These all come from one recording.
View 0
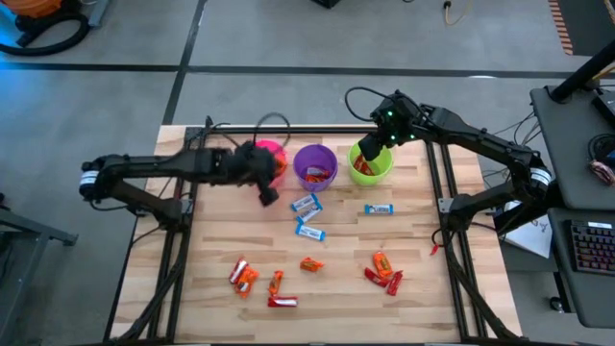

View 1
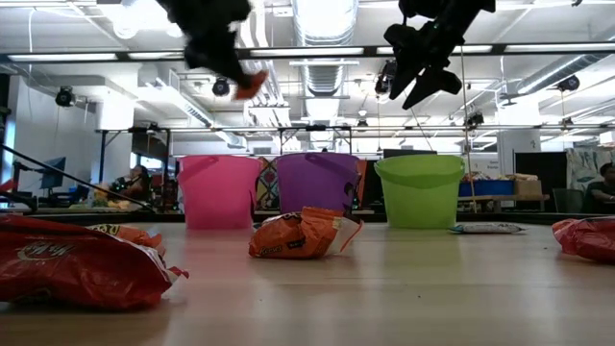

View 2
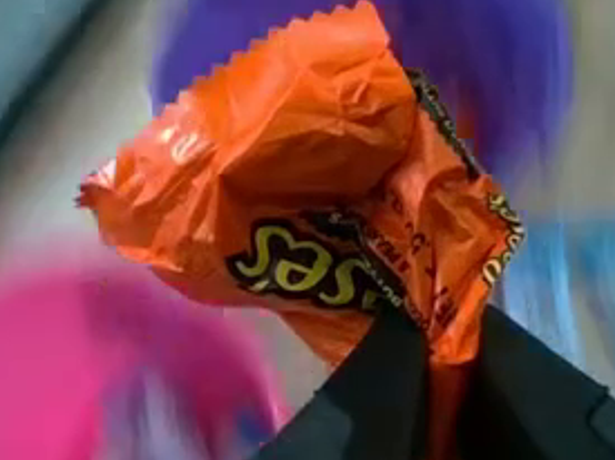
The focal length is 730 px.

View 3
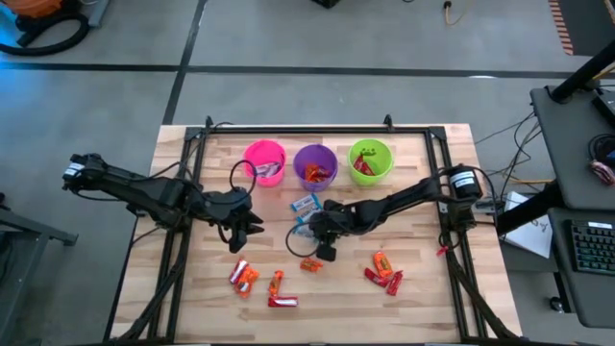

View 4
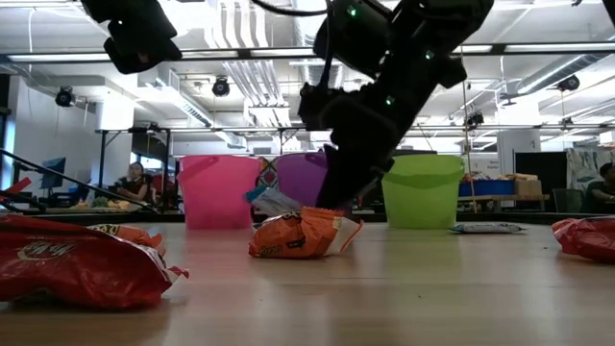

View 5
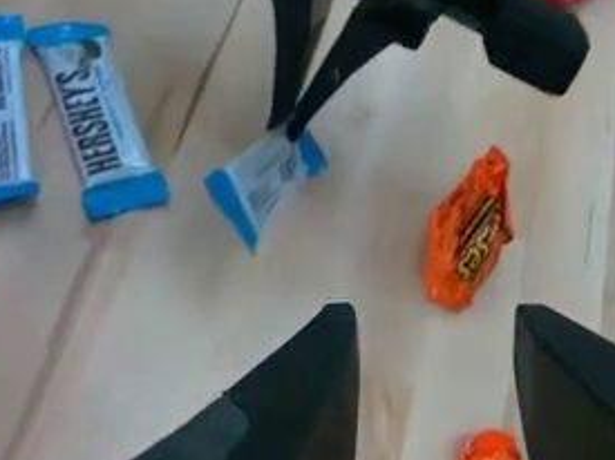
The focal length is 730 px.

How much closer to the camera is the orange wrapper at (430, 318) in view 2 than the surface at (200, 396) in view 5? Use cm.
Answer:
20
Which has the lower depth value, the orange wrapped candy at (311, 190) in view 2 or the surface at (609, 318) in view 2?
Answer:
orange wrapped candy at (311, 190) in view 2
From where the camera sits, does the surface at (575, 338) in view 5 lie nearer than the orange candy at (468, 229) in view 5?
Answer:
Yes.
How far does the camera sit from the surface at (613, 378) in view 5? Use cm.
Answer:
8
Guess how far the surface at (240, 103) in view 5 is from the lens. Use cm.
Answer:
35
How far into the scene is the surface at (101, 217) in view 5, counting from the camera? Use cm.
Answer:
31
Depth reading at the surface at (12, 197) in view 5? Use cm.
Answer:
30
